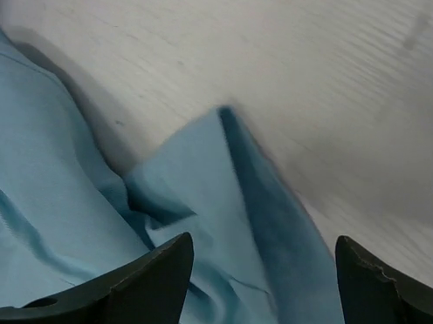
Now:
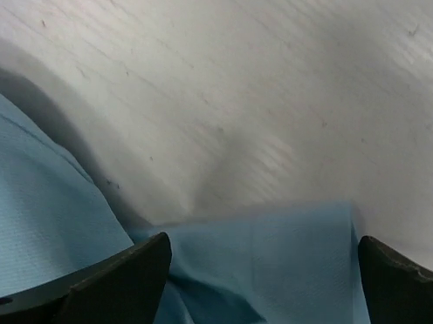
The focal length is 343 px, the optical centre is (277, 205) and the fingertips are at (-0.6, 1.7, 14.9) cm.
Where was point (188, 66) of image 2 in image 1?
[152, 18]
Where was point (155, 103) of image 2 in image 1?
[134, 49]
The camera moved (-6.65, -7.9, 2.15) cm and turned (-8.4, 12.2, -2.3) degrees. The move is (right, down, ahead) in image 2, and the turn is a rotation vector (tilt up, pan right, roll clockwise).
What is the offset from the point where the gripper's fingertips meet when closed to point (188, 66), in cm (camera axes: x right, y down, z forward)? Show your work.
In image 1: (152, 18)
Lens distortion: small
Without the rotation = (152, 18) rotated by (8.4, -12.2, 2.3) degrees = (52, -89)
Shift in y = -89 - 66 = -155 px
Pixels from centre = -89 - 205 = -294 px
Depth = (focal length × move down - pixels from centre × move ahead) / shift = (343 × (-7.9) - (-294) × 2.15) / (-155) = (-2709.7 - (-632.1)) / (-155) = -2077.6 / (-155) = 13.4 cm
Right of the camera = (x - centre x) × depth / focal length = (188 - 277) × 13.4 / 343 = -3.5 cm
Down from the camera = (y - centre y) × depth / focal length = (66 - 205) × 13.4 / 343 = -5.4 cm
From the fingertips = (right, down, depth) - fingertips = (-3.5, -5.4, 13.4) - (-0.6, 1.7, 14.9) = (-2.9, -7.1, -1.5) cm
Would closing now pinch that exact spot? no
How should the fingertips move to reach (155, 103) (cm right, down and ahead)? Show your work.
In image 1: (134, 49)
Lens distortion: small
Without the rotation = (134, 49) rotated by (8.4, -12.2, 2.3) degrees = (28, -52)
Shift in y = -52 - 103 = -155 px
Pixels from centre = -52 - 205 = -257 px
Depth = (focal length × move down - pixels from centre × move ahead) / shift = (343 × (-7.9) - (-257) × 2.15) / (-155) = (-2709.7 - (-552.55)) / (-155) = -2157.15 / (-155) = 13.9 cm
Right of the camera = (x - centre x) × depth / focal length = (155 - 277) × 13.9 / 343 = -4.9 cm
Down from the camera = (y - centre y) × depth / focal length = (103 - 205) × 13.9 / 343 = -4.1 cm
From the fingertips = (right, down, depth) - fingertips = (-4.9, -4.1, 13.9) - (-0.6, 1.7, 14.9) = (-4.3, -5.8, -1.0) cm
Would closing now pinch that exact spot? no
